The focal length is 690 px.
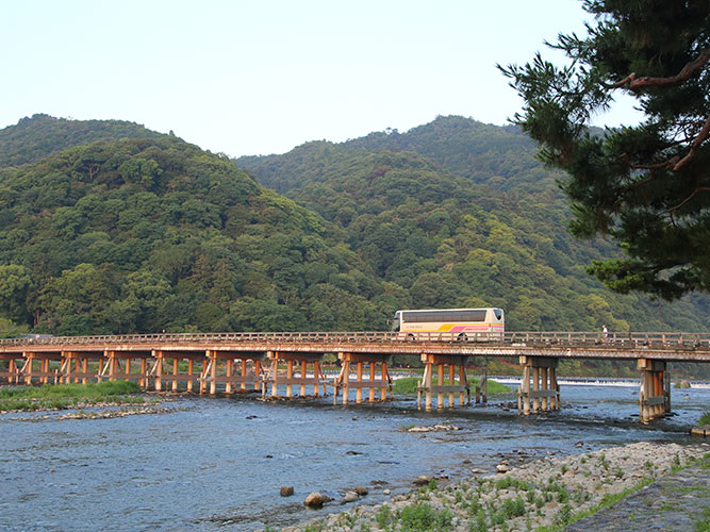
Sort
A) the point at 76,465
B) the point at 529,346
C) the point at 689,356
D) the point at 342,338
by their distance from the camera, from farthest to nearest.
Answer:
the point at 342,338, the point at 529,346, the point at 689,356, the point at 76,465

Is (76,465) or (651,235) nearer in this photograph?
(651,235)

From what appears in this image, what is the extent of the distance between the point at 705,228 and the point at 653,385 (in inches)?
1151

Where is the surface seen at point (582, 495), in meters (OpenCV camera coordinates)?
(5.32, 5.36, 16.17)

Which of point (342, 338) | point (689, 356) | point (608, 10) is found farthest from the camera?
point (342, 338)

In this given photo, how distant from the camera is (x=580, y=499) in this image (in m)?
15.5

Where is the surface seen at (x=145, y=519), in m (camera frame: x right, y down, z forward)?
(-4.99, 6.04, 16.50)

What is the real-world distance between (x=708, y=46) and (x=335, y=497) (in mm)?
13710

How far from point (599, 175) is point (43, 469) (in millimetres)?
20050

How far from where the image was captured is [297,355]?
187ft

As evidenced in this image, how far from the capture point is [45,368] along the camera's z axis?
7320 cm

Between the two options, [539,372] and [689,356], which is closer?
[689,356]

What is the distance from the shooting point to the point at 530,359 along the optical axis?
40820mm

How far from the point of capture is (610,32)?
11.2 meters

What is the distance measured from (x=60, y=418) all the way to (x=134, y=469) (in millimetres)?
17280

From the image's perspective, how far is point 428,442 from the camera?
2970 centimetres

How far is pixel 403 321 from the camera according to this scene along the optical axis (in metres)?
62.6

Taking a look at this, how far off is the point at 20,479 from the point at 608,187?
19036mm

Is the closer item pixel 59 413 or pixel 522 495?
pixel 522 495

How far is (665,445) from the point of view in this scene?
85.8ft

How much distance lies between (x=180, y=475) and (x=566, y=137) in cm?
1707

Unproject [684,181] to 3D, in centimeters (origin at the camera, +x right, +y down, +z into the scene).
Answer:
(550, -141, 1154)

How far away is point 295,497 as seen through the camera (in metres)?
18.8
